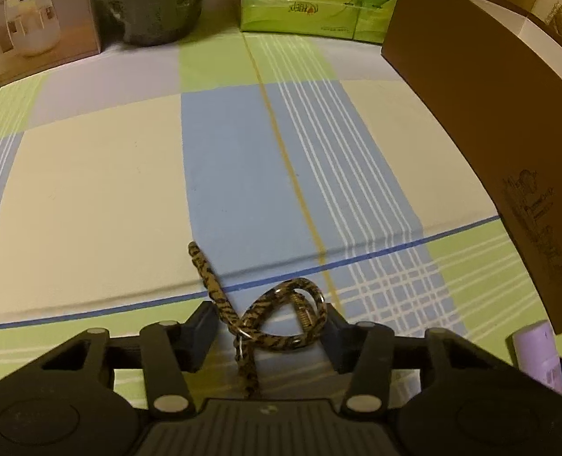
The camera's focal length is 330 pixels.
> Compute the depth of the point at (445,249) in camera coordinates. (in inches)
7.8 inches
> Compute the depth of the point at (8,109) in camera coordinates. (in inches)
8.7 inches
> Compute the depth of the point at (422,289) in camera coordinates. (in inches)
7.1 inches
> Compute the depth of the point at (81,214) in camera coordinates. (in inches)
7.0 inches
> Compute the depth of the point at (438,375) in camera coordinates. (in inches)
2.6 inches
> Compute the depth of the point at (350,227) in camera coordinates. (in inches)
7.8 inches
